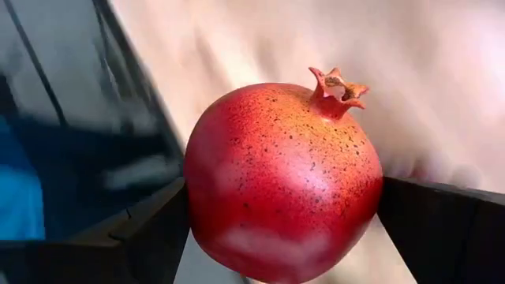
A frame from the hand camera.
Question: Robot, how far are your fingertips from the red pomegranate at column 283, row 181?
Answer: Around 32 mm to the red pomegranate at column 283, row 181.

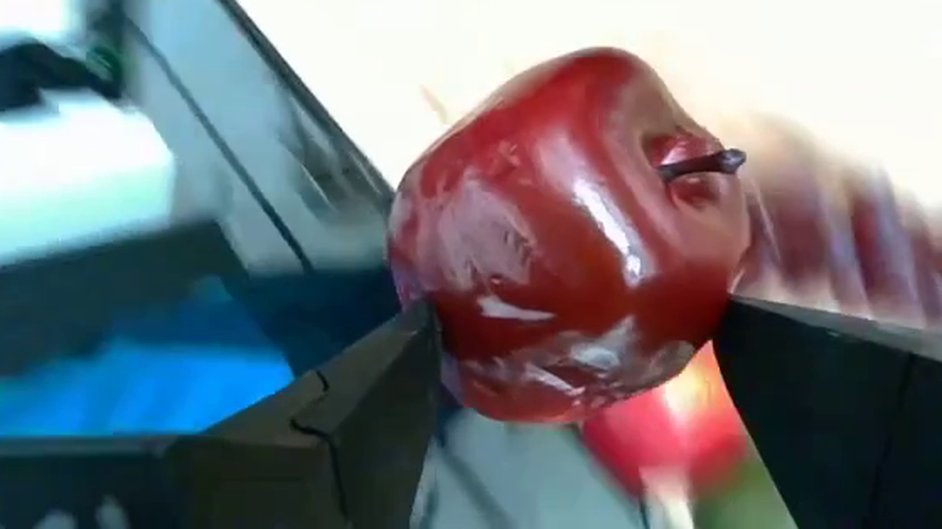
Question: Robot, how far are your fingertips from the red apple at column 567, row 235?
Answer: Around 22 mm to the red apple at column 567, row 235.

